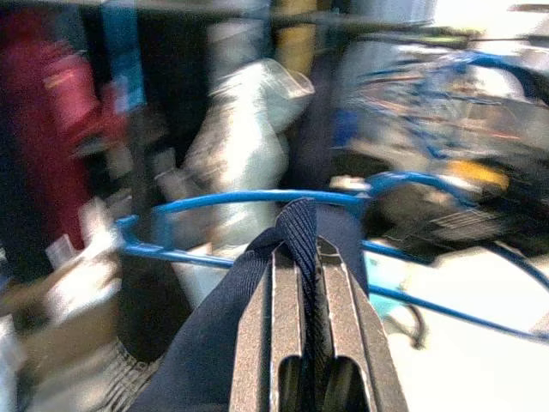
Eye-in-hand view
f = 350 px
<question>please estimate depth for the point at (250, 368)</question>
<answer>6.2 cm or so.</answer>
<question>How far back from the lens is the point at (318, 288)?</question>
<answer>Depth: 7.9 cm.</answer>
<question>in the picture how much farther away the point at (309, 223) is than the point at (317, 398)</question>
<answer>The gap is 2.4 cm.</answer>
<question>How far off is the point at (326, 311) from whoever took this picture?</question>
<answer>7.1 cm or so.</answer>
